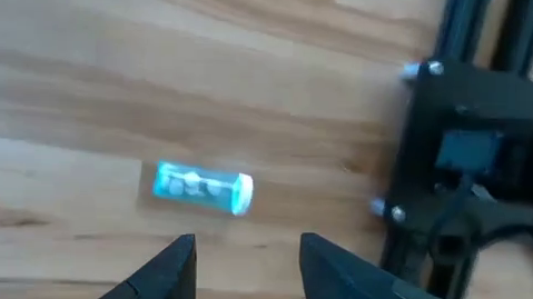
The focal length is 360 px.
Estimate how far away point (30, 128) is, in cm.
22.5
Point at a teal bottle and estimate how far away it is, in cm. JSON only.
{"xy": [203, 188], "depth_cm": 25.1}
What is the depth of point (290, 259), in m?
0.283
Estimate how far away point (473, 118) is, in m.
0.248
